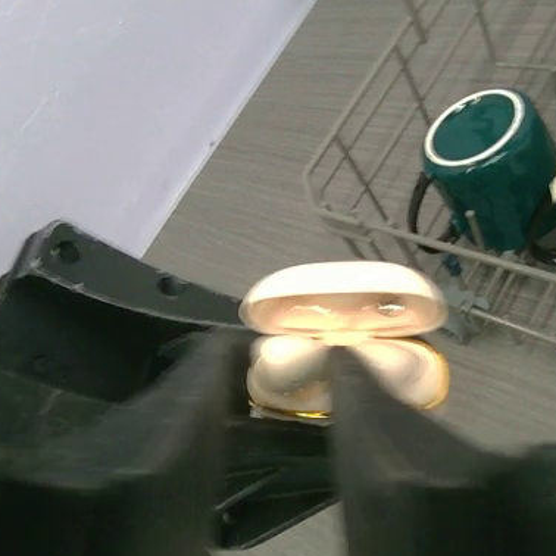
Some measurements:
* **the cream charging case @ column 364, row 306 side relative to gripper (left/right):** right
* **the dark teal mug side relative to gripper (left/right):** right
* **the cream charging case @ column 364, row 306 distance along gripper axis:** 0.01 m
